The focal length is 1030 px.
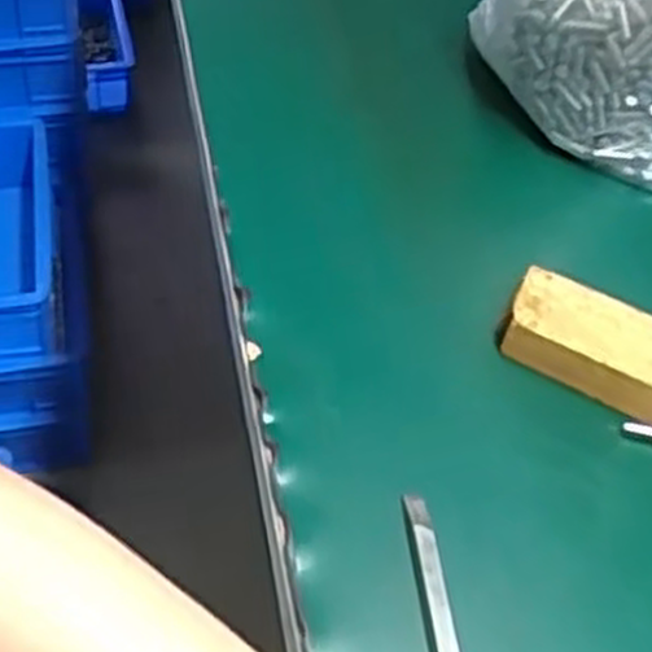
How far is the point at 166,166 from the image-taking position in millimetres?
1707

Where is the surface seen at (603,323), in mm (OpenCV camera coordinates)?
(121, -3, 479)

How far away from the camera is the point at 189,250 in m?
1.471

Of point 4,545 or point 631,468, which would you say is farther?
point 631,468

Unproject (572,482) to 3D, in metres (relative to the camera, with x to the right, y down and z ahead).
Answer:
(0.099, 0.062, 0.452)

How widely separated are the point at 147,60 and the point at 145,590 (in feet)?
4.909

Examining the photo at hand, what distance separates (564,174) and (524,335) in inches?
6.31

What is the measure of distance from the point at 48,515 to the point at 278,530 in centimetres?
11.4

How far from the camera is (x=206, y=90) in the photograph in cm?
84.6

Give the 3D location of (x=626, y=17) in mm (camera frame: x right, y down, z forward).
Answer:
(151, -155, 521)

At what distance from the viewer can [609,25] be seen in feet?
1.706

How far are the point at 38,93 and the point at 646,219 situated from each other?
789 mm

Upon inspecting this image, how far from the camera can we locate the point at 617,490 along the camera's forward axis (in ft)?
1.491

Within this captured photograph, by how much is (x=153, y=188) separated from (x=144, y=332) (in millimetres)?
293

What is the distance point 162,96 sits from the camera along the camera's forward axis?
170.3 centimetres

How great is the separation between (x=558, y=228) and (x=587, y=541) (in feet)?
0.729

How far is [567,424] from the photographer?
470mm

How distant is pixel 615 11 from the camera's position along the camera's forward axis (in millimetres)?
520

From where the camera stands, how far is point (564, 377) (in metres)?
0.475
